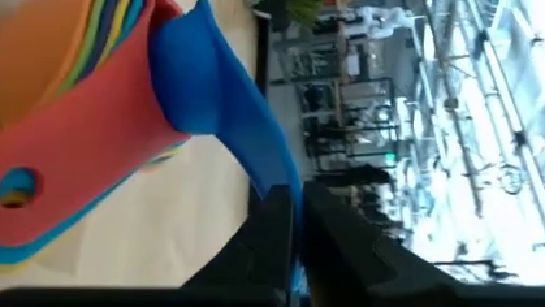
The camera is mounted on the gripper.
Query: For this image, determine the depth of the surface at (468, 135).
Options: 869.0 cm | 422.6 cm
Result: 422.6 cm
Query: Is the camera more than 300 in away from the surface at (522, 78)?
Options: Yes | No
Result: No
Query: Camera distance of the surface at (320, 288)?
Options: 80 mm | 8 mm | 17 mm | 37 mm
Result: 80 mm
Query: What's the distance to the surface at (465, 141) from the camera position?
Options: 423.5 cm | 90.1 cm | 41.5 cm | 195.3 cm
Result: 423.5 cm
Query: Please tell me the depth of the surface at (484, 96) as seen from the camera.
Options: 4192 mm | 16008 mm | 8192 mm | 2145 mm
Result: 4192 mm
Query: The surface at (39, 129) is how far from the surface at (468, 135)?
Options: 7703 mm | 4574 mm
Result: 4574 mm
